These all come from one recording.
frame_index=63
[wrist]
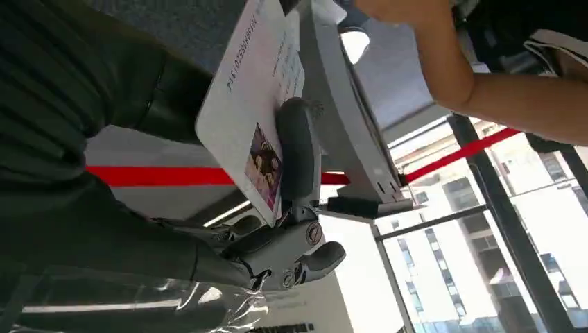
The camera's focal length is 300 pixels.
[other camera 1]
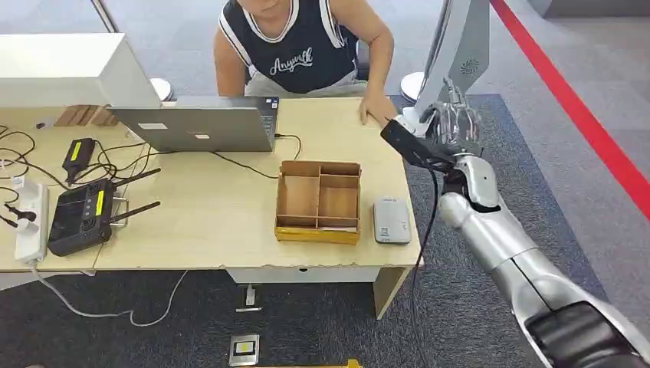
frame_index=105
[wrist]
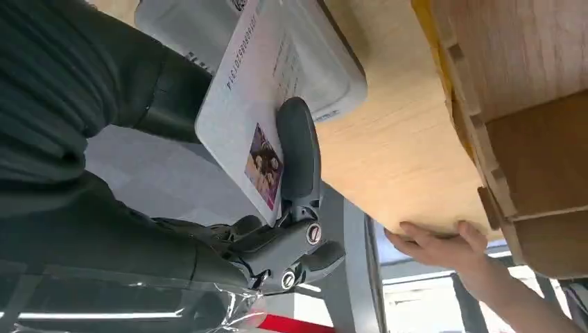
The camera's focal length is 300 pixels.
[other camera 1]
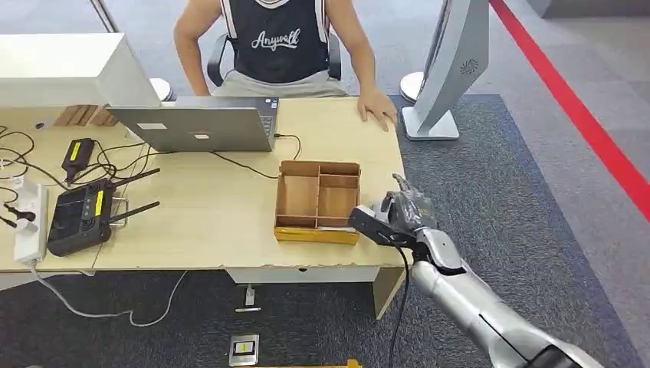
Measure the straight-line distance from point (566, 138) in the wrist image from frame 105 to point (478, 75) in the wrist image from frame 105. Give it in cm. 5 centimetres
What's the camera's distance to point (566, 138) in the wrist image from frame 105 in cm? 15 centimetres
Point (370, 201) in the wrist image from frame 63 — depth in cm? 105 centimetres
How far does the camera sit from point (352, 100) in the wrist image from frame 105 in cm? 21 centimetres
